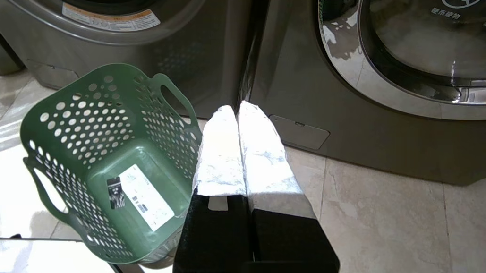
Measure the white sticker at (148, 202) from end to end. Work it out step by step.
Real span ≈ 19.2 cm
Edge pixels: (125, 171), (164, 223)
Span in the image = √((164 − 125)² + (223 − 171)²) = 65 px
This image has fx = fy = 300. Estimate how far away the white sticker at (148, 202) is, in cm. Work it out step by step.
Distance = focal length × real span ÷ span in the image = 300 × 19.2 ÷ 65 = 88.6 cm
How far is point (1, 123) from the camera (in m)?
0.962
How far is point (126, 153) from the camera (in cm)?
90.7
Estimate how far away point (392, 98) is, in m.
0.618
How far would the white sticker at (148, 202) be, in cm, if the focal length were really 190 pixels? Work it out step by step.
Distance = focal length × real span ÷ span in the image = 190 × 19.2 ÷ 65 = 56.1 cm
